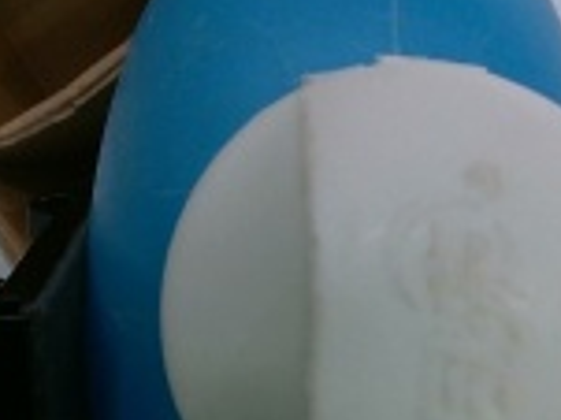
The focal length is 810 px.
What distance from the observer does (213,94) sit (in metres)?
0.081

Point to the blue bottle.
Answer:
(291, 109)

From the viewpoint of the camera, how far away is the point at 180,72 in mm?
84

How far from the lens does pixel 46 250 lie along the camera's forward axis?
0.090 m

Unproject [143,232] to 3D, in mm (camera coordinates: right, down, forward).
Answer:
(-14, 2, 82)

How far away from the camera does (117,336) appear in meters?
0.085

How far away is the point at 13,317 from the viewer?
0.249ft

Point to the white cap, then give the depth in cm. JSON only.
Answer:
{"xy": [417, 369], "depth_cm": 5.4}

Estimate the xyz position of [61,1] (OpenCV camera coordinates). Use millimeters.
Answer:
(-90, -85, 329)

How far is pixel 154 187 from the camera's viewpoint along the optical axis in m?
0.082

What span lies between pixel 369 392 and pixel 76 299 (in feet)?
0.143

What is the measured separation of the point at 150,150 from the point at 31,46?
0.268m

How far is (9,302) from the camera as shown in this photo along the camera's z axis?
78 millimetres

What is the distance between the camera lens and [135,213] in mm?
83
